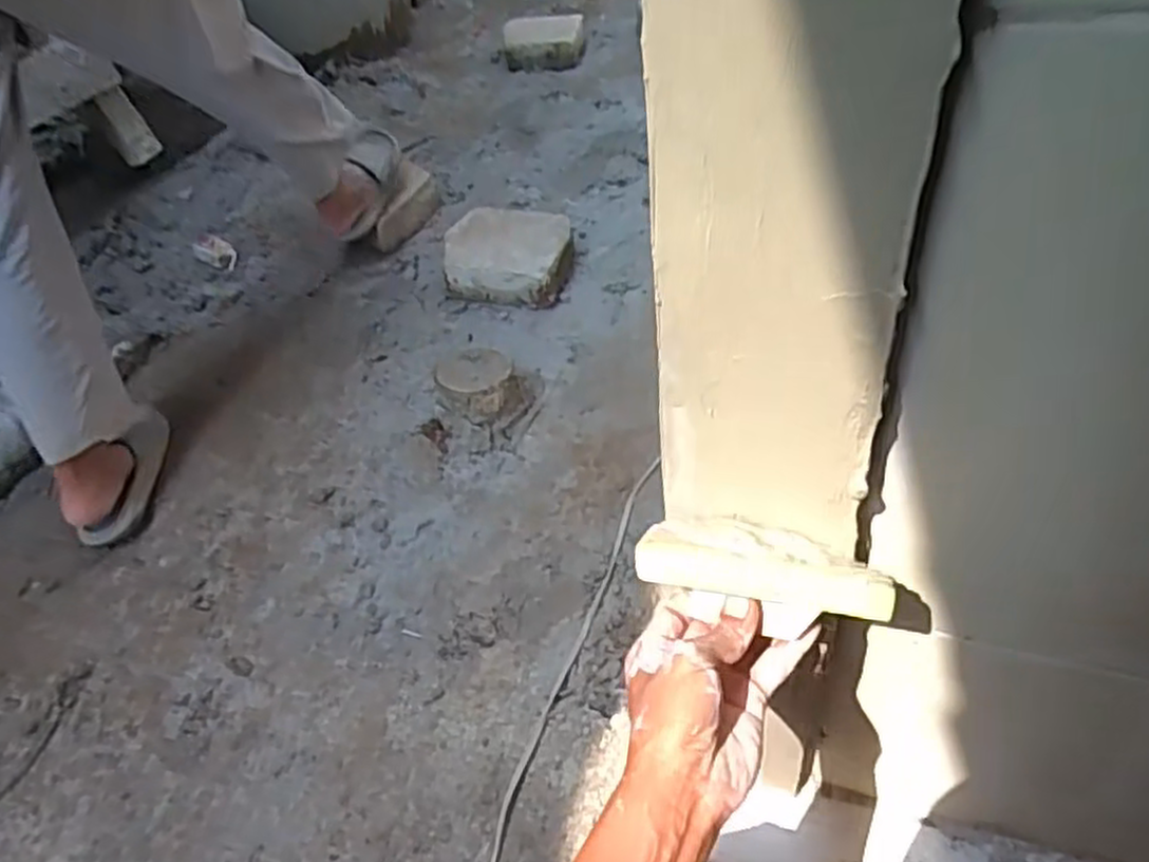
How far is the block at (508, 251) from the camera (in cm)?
150.7
